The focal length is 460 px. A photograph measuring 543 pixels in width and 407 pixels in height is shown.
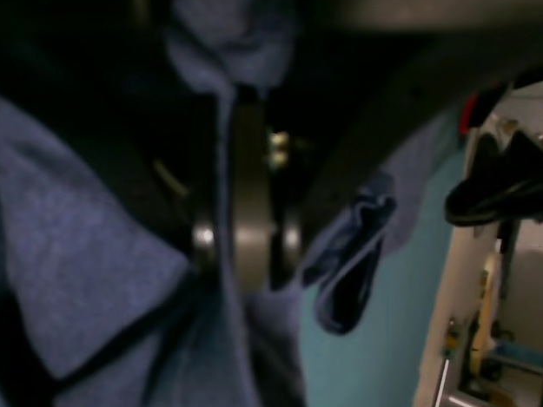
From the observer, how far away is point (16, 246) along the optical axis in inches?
4.57

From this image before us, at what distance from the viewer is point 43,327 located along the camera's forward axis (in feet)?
0.406

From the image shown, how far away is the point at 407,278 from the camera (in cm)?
57.5

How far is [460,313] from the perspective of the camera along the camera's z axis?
3.529ft

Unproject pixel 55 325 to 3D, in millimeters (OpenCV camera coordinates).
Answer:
(-61, 35, 125)

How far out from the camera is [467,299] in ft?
3.755

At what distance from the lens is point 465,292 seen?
3.600 feet

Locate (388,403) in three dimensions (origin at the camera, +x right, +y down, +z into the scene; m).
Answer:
(0.154, 0.265, 0.614)

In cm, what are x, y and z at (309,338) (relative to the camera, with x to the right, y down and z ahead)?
(2.8, 10.0, 33.8)

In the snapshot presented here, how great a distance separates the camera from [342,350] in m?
0.407

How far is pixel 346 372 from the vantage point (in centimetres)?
43.0

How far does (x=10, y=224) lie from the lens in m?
0.114
